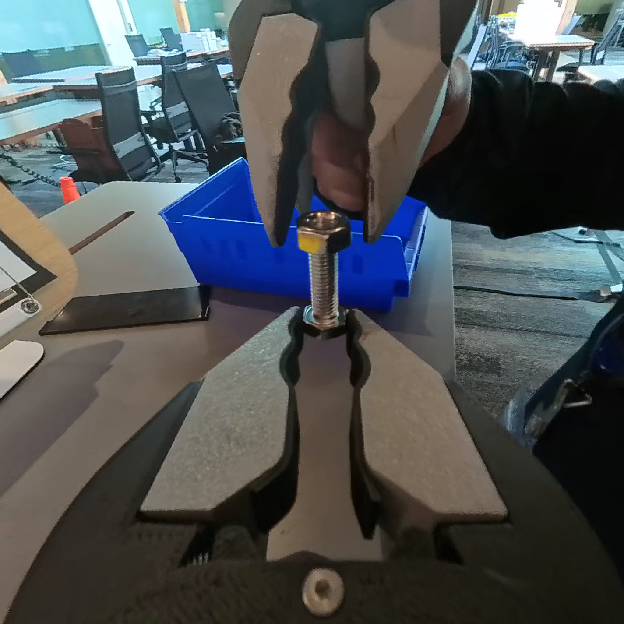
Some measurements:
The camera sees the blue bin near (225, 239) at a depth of 42cm.
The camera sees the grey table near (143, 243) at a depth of 61cm.
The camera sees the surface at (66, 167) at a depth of 432cm.
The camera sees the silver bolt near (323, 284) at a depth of 12cm.
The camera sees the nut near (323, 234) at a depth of 11cm.
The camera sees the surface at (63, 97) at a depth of 375cm.
